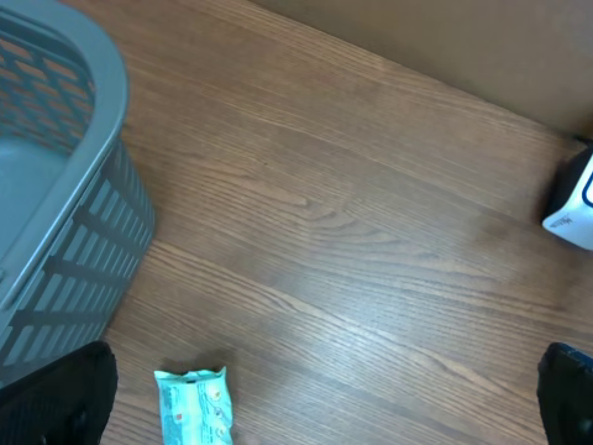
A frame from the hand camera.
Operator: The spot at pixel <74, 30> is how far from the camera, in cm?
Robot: I'd estimate 25.2 cm.
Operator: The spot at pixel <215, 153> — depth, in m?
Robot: Maybe 0.531 m.
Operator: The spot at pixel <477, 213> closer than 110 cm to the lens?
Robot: Yes.
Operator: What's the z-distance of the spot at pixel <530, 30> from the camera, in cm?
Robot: Depth: 46.6 cm.
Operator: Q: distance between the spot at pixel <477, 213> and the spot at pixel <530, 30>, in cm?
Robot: That's roughly 23.4 cm.
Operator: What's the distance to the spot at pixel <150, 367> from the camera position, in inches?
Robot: Around 17.9 in.
